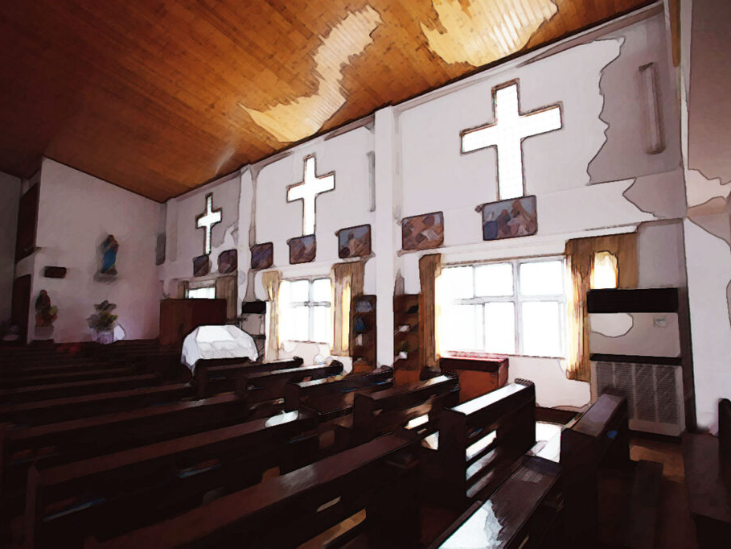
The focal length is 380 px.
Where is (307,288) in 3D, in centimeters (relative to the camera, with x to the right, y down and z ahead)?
(-115, 28, 746)

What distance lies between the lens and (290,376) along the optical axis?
154 inches

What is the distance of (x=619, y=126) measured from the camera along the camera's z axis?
439cm

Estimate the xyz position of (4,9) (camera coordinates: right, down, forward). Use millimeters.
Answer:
(-4831, -3542, 4919)

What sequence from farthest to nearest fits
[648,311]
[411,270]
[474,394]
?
[411,270] → [474,394] → [648,311]

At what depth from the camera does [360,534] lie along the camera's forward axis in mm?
1520

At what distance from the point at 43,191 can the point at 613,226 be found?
1150 cm

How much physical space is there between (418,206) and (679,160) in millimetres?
2962

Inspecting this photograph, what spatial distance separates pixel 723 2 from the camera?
1.26 meters

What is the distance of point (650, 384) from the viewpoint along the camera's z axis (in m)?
3.73

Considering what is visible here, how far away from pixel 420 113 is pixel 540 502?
5.52m

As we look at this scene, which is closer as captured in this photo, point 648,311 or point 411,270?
point 648,311

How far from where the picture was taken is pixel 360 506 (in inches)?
52.0

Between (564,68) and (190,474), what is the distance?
5.58 m

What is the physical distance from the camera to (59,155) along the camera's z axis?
29.0 ft

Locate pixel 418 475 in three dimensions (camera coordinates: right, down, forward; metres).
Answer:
(0.20, 0.76, 1.46)

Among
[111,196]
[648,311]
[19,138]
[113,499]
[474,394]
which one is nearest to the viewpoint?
[113,499]

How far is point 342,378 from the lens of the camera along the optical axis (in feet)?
11.2

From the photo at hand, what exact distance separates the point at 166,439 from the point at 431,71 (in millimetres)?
5456

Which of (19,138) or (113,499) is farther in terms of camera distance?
(19,138)

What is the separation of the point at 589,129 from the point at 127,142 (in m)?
8.32

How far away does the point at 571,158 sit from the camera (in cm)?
466

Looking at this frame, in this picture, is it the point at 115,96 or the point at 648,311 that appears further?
the point at 115,96
